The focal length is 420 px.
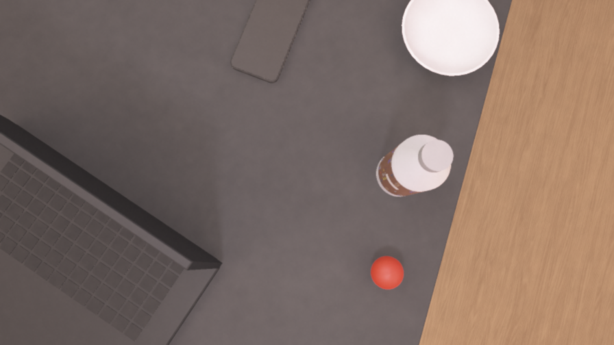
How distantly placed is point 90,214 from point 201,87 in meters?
0.215

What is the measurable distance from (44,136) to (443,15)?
556 mm

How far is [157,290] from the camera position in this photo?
519 mm

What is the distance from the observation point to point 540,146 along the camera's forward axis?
4.586 ft

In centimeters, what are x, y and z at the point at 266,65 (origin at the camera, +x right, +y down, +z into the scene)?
(-5.3, -14.2, 55.9)

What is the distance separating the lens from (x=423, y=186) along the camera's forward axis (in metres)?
0.436

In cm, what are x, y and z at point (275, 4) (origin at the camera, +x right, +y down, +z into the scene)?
(-4.2, -22.8, 57.0)

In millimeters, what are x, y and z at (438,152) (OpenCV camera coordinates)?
(125, -18, 398)

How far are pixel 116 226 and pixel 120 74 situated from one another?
20.2cm

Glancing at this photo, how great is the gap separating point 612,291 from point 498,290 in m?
0.368

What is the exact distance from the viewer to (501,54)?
1.433 metres

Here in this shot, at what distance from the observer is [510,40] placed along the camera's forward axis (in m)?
1.439

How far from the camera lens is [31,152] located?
0.336m

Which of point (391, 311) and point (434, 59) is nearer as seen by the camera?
point (391, 311)

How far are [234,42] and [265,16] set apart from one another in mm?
55

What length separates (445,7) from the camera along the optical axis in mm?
575

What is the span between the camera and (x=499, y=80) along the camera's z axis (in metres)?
1.422

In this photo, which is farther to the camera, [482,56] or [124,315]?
[482,56]

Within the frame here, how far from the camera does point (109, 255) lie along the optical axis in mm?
523

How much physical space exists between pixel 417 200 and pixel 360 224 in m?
0.081
